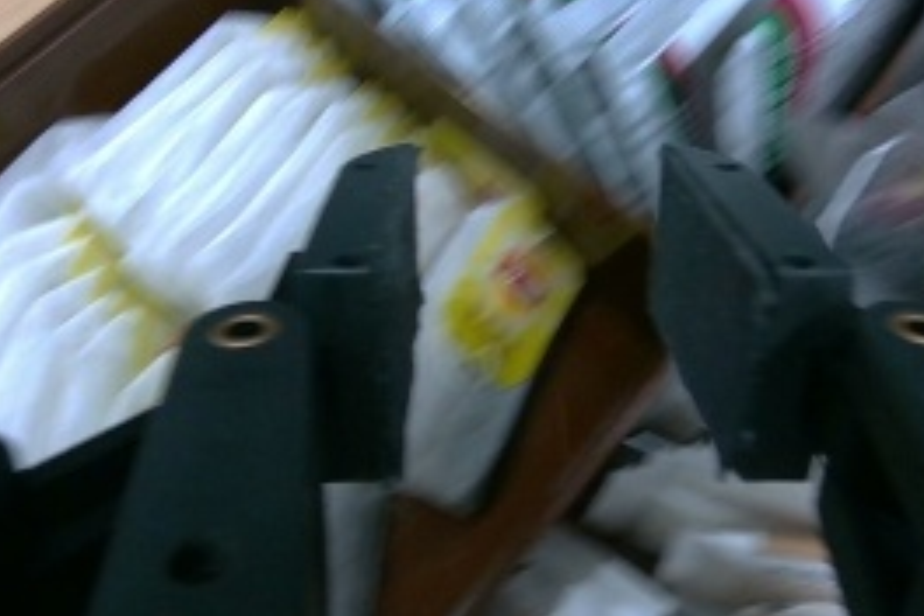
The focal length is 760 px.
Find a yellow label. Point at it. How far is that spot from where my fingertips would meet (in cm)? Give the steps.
Where the fingertips would meet: pixel (554, 241), depth ≈ 11.2 cm
Yellow label: pixel (509, 299), depth ≈ 15.5 cm
Forward = object depth - fingertip depth = 15.5 - 11.2 = 4.3 cm
Right of the fingertips ≈ -0.5 cm
Down from the fingertips ≈ 1.3 cm
Distance = √(forward² + right² + down²) = √(4.3² + (-0.5)² + 1.3²) = 4.5 cm
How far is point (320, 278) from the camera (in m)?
0.079
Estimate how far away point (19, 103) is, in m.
0.147
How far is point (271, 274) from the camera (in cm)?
14.4
